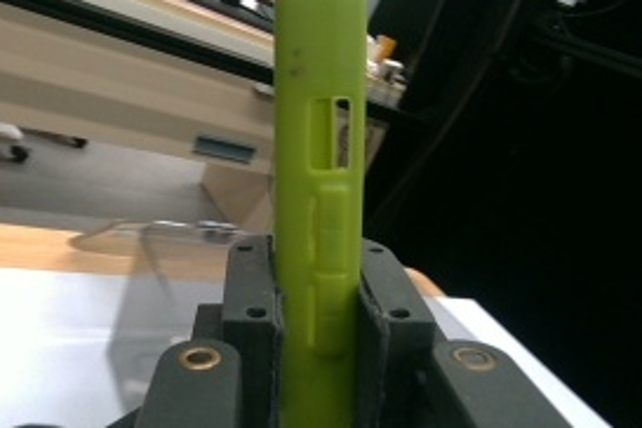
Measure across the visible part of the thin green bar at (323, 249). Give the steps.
Actual span ≈ 1.4 cm
Edges: (276, 249), (358, 249)
Span in pixels = 358 − 276 = 82 px
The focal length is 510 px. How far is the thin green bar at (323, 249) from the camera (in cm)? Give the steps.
Depth = focal length × actual span / span in pixels = 510 × 1.4 / 82 = 8.7 cm
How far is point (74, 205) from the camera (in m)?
1.747
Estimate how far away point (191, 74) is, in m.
1.427
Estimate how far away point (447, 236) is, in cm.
164.7
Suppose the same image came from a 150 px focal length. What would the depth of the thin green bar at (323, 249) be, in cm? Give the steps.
Depth = focal length × actual span / span in pixels = 150 × 1.4 / 82 = 2.6 cm
